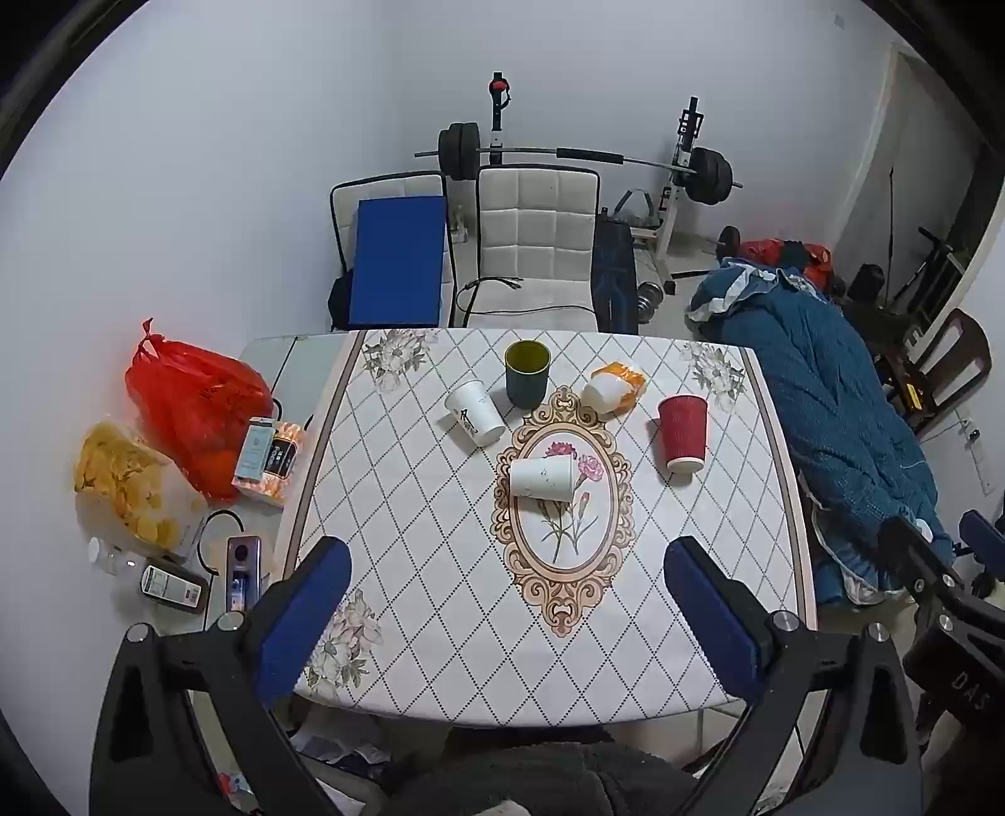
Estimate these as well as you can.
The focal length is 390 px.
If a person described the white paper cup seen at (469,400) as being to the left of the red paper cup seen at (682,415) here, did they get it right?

Yes

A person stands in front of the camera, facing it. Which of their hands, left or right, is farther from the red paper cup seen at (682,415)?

Right

